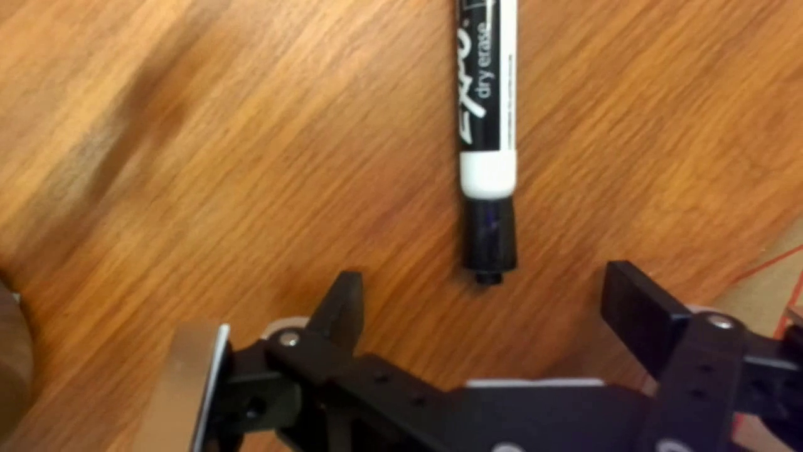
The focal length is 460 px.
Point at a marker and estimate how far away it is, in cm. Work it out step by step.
Position in the image: (487, 113)
Endpoints: (458, 142), (515, 142)
Size in pixels = 515 - 458 = 57 px
Real size ≈ 1.8 cm
Distance = focal length * real size / size in pixels = 460 * 1.8 / 57 = 14.5 cm
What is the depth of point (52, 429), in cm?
15.6
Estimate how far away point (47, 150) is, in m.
0.139
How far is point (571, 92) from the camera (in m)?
0.154
